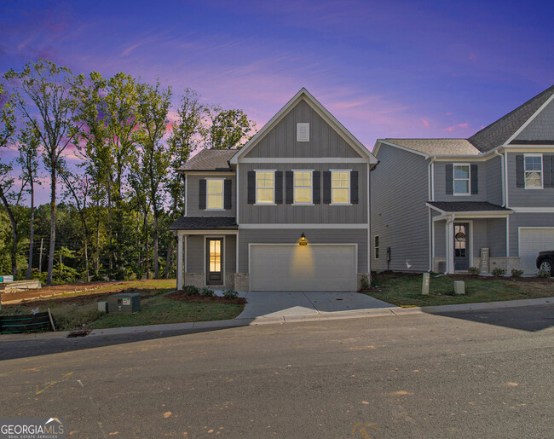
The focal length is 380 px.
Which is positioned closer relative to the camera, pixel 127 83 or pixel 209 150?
pixel 209 150

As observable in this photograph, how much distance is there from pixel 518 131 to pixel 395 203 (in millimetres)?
7944

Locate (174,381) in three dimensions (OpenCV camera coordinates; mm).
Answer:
(-1584, 2497, 5891)

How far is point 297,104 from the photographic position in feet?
57.6

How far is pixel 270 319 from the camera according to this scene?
11352 millimetres

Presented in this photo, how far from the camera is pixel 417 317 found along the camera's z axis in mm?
10609

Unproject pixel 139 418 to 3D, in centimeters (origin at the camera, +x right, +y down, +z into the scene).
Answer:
(-168, 242, 466)

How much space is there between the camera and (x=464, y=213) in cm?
1800

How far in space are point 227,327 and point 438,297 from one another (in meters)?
7.78

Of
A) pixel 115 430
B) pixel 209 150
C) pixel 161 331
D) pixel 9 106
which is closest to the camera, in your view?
pixel 115 430

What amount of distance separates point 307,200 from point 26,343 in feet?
38.2

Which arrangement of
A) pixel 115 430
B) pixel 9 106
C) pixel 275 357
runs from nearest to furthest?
pixel 115 430, pixel 275 357, pixel 9 106

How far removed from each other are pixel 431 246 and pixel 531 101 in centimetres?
995

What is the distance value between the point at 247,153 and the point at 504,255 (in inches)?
516

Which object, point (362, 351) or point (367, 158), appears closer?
point (362, 351)

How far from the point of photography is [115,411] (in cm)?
489

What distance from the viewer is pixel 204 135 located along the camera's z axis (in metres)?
34.4

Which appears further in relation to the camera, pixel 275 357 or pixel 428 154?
pixel 428 154

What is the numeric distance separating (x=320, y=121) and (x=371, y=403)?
1452 centimetres

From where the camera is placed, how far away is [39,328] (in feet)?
35.1

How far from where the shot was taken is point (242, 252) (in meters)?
17.2

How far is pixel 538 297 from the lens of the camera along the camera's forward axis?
42.2ft

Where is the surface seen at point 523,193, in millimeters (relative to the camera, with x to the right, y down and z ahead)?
(11970, -1282, 18531)
